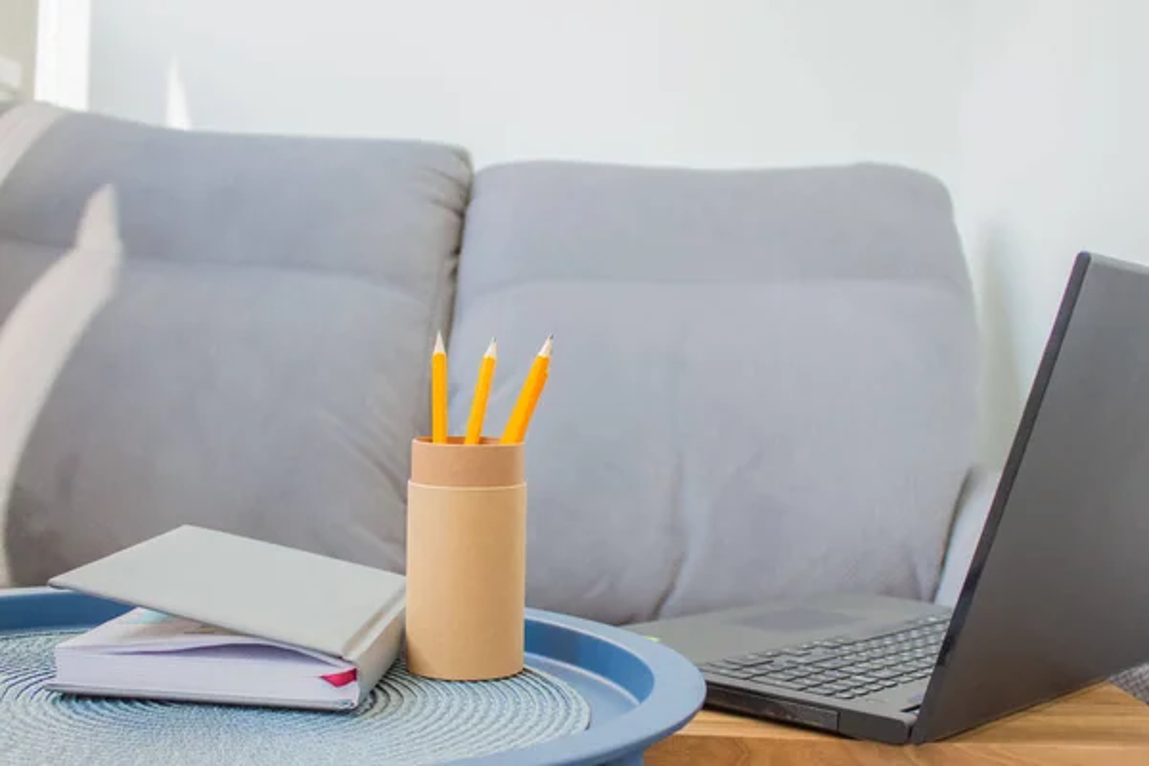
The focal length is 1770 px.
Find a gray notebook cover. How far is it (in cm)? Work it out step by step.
Pixel: (259, 592)
Endpoints: (56, 577), (401, 619)
Apparent span = √((401 - 56)² + (619 - 577)²) = 348 px
Real span ≈ 20.3 cm
Distance = focal length × real span / apparent span = 1770 × 20.3 / 348 = 103.2 cm
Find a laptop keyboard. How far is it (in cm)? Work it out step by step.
Pixel: (845, 661)
Endpoints: (705, 671), (941, 646)
Apparent span = √((941 - 705)² + (671 - 646)²) = 237 px
Real span ≈ 16.5 cm
Distance = focal length × real span / apparent span = 1770 × 16.5 / 237 = 123.2 cm
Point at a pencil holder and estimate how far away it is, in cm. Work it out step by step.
Pixel: (466, 560)
Endpoints: (466, 680), (468, 445)
Apparent span = √((468 - 466)² + (680 - 445)²) = 235 px
Real span ≈ 13.9 cm
Distance = focal length × real span / apparent span = 1770 × 13.9 / 235 = 104.7 cm
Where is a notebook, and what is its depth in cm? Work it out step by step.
Pixel: (232, 623)
Endpoints: (64, 642), (401, 627)
Apparent span = √((401 - 64)² + (642 - 627)²) = 337 px
Real span ≈ 18.9 cm
Distance = focal length × real span / apparent span = 1770 × 18.9 / 337 = 99.3 cm
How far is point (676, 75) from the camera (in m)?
2.389
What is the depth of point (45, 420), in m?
1.832
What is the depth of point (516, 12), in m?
2.385
